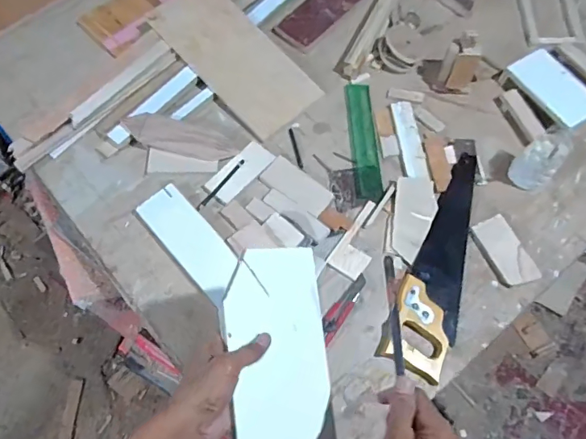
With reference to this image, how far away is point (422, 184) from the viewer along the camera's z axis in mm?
830

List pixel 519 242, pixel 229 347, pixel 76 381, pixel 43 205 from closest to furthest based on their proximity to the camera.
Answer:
pixel 229 347 → pixel 519 242 → pixel 43 205 → pixel 76 381

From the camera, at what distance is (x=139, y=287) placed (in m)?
0.760

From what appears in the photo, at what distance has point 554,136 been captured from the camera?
822 millimetres

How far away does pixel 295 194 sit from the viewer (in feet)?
2.723

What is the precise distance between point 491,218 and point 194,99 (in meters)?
0.593

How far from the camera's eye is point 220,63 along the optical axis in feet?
3.057

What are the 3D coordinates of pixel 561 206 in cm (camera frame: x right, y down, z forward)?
(47.1, -2.0, 85.0)

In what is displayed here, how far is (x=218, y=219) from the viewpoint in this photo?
803mm

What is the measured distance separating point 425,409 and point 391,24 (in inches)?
32.69

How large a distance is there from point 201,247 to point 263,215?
0.406 ft

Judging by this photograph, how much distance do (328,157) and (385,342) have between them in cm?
35.7

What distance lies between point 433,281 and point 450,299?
39 mm

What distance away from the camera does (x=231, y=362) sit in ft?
1.371

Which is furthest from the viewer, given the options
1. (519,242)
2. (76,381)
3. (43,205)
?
(76,381)

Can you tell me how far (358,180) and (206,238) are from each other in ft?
0.968

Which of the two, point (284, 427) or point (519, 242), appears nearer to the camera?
point (284, 427)

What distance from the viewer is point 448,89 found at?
93.6cm

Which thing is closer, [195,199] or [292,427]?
[292,427]

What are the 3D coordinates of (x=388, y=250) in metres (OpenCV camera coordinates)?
(0.160, 0.055, 0.791)

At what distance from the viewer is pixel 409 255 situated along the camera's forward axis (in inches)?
30.96

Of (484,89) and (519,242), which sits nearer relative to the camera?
(519,242)

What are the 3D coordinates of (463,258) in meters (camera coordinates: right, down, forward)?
(0.286, 0.068, 0.795)
